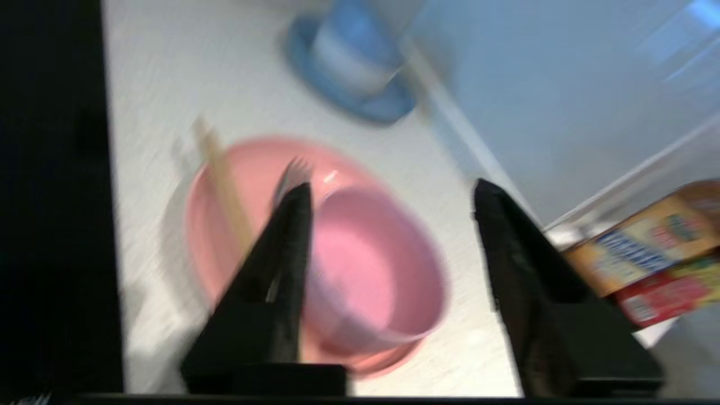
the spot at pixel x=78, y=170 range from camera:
0.197m
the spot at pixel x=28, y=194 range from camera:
0.178m
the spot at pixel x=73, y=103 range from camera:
0.221m
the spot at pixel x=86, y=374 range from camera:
0.146m
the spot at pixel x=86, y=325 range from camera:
0.156m
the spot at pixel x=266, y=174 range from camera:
0.264m
